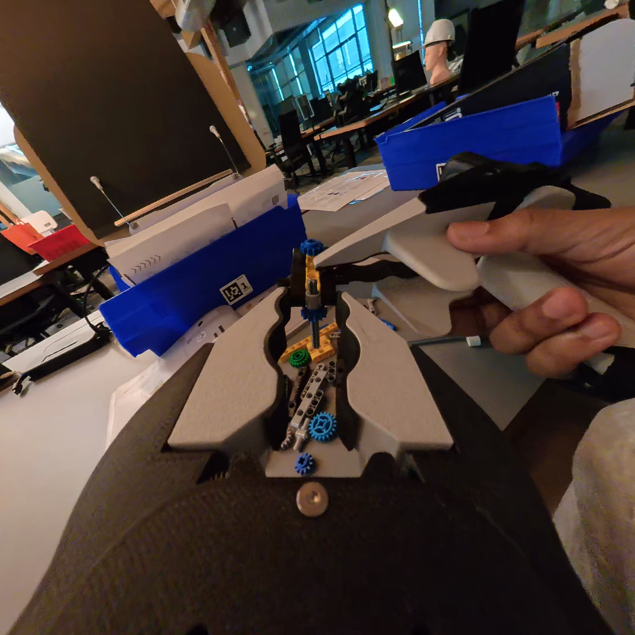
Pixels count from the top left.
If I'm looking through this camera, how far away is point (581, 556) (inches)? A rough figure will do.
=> 4 in
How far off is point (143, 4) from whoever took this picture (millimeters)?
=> 448 mm
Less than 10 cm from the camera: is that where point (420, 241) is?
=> no
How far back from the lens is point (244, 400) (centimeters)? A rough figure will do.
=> 7 cm
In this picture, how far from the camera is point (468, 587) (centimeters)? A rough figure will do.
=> 4 cm
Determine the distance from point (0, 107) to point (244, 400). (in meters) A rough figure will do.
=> 7.66 m
